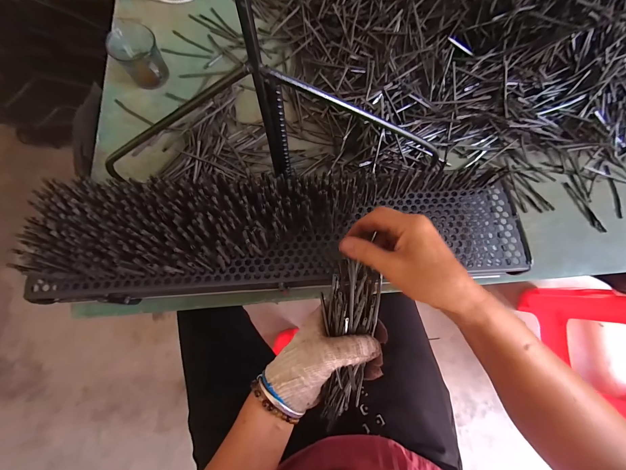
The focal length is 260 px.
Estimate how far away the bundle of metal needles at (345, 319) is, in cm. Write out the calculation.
Edges: (345, 258), (331, 429)
Physical span ≈ 17.9 cm
Span in pixels = √((345 - 331)² + (429 - 258)²) = 172 px
Depth = focal length × physical span / span in pixels = 260 × 17.9 / 172 = 27.1 cm
